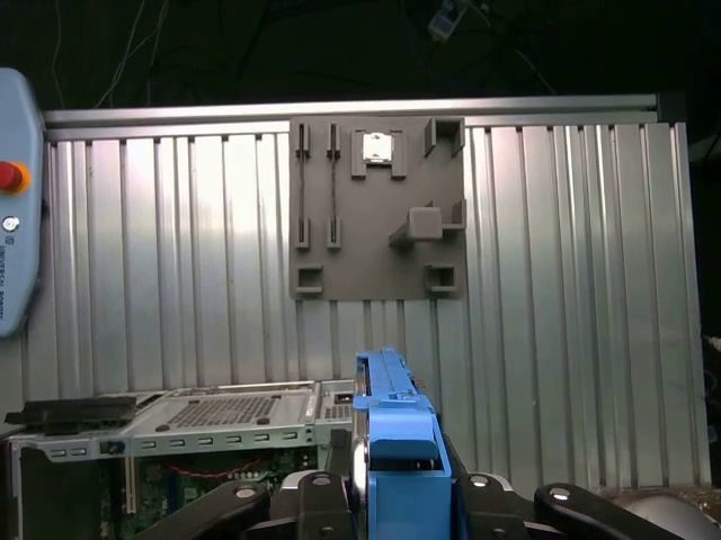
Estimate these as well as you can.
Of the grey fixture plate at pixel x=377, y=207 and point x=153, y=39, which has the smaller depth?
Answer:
grey fixture plate at pixel x=377, y=207
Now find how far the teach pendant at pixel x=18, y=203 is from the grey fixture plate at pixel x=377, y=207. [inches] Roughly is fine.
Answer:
16
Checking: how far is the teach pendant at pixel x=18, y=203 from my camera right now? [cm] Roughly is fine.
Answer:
48
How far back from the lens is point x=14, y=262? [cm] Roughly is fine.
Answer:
48
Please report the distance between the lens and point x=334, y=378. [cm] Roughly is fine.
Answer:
52
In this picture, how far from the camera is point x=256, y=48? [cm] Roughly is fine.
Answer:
137
